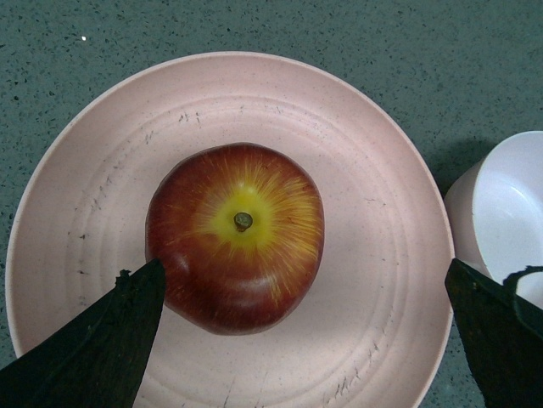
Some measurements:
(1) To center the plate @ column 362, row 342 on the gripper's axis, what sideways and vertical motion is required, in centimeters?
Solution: right 4.2, down 9.5
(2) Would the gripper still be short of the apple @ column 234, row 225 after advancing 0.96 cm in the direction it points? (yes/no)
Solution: Yes
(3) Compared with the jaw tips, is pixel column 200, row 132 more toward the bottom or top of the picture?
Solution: Top
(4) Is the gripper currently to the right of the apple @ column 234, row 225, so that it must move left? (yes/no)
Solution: Yes
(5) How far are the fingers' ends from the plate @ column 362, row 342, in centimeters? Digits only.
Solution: 11.5
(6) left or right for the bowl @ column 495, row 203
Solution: right
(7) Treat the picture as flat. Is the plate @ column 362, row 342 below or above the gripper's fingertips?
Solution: Below
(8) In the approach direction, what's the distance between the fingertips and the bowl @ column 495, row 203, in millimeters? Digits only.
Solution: 127
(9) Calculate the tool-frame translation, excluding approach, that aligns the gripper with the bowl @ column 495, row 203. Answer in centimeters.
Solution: right 14.7, down 4.7
